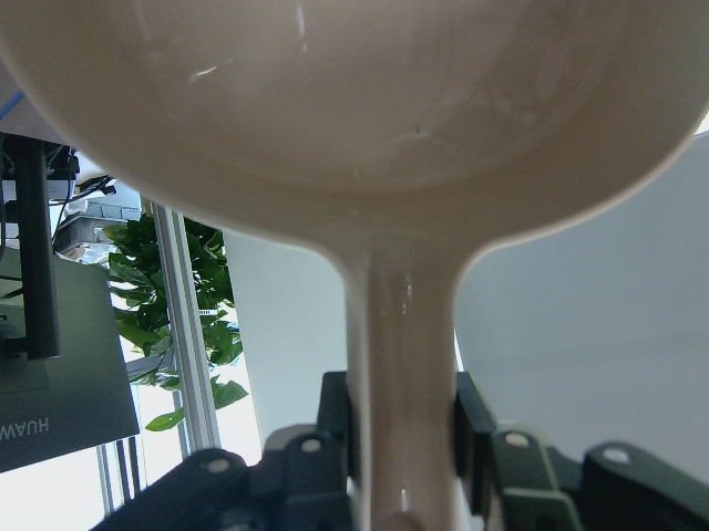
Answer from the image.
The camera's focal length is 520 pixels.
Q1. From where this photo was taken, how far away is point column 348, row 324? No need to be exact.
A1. 14 cm or so.

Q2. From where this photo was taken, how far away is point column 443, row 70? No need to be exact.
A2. 19 cm or so.

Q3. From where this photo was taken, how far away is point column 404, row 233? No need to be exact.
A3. 14 cm or so.

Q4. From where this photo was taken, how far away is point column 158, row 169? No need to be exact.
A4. 14 cm or so.

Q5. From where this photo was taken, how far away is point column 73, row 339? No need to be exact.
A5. 81 cm or so.

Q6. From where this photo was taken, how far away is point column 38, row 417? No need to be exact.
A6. 69 cm or so.

